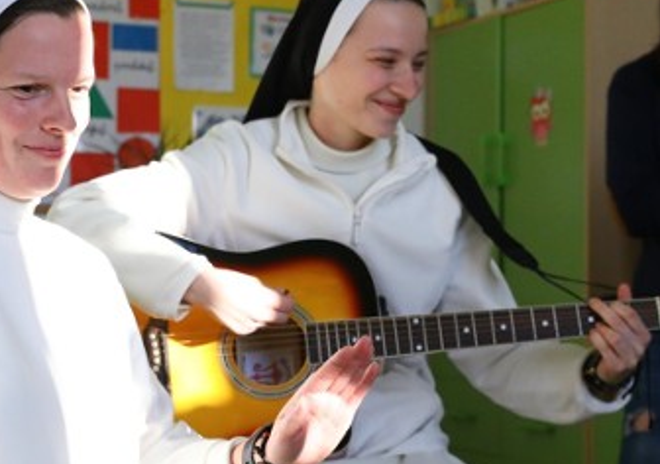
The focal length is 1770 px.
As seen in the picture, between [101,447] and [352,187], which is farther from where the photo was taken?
[352,187]

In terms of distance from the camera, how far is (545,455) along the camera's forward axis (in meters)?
5.51

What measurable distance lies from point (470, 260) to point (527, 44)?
8.20 ft

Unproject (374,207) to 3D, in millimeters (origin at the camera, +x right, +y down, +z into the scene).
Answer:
(79, -44, 3161)

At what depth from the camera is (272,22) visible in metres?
6.32

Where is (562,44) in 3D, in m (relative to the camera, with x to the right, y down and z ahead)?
(0.71, -0.57, 5.41)

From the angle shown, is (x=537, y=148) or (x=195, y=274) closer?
(x=195, y=274)

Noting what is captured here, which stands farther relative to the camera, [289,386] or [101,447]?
[289,386]

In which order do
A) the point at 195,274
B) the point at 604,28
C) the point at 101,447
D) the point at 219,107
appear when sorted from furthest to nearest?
the point at 219,107 → the point at 604,28 → the point at 195,274 → the point at 101,447

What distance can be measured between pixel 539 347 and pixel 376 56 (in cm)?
59

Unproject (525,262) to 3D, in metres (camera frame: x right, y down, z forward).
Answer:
(0.34, 0.05, 3.12)

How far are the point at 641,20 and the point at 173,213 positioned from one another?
2.54 meters

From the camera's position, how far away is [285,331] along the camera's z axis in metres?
3.07

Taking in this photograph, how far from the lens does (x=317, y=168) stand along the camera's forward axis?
125 inches

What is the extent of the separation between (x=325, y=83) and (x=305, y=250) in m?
0.30

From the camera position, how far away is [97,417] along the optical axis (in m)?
2.13

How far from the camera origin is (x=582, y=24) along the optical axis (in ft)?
17.3

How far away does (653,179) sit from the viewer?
3.71m

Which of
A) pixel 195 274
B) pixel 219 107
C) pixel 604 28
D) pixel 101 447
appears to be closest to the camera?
pixel 101 447

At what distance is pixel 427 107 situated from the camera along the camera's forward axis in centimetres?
643

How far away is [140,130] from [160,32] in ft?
1.17

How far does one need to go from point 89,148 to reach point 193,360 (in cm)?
311

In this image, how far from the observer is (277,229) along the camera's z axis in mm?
3183
